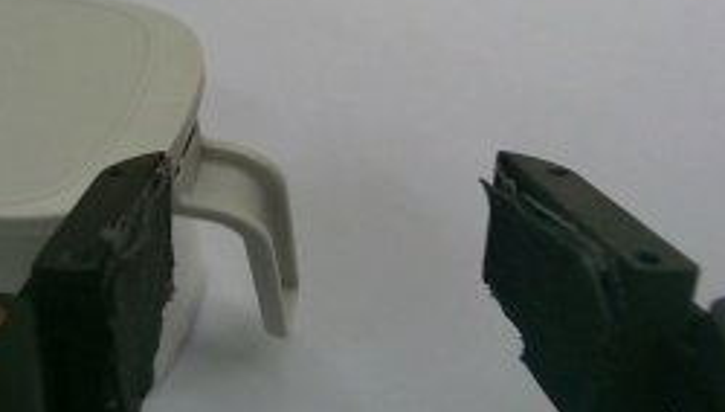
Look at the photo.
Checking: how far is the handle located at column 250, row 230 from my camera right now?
Maybe 6.4 inches.
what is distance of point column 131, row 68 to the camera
Looks like 6.0 inches.
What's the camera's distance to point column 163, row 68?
It's 6.0 inches away.
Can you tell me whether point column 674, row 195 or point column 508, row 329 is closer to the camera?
Point column 508, row 329 is in front.
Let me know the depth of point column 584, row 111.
The camera is 12.5 inches from point column 584, row 111.
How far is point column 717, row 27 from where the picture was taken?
About 14.4 inches.
